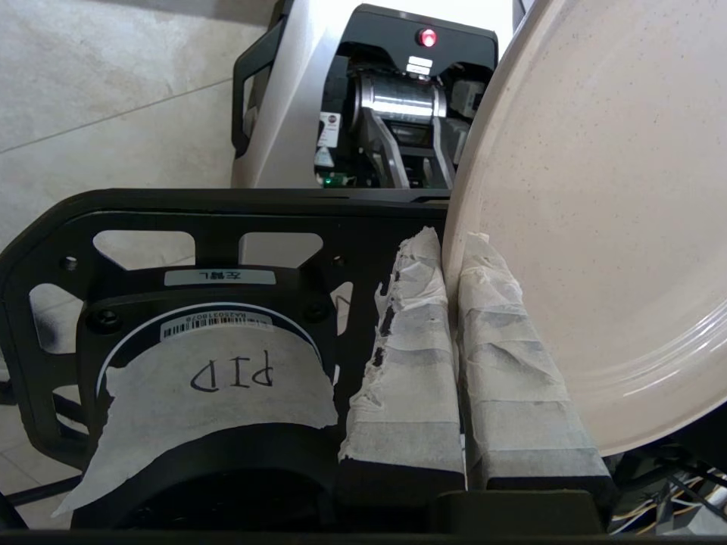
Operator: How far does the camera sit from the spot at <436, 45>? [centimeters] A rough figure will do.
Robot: 81 centimetres
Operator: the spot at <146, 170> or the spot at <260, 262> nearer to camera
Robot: The spot at <260, 262>
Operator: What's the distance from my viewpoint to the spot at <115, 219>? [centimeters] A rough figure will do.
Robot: 19 centimetres
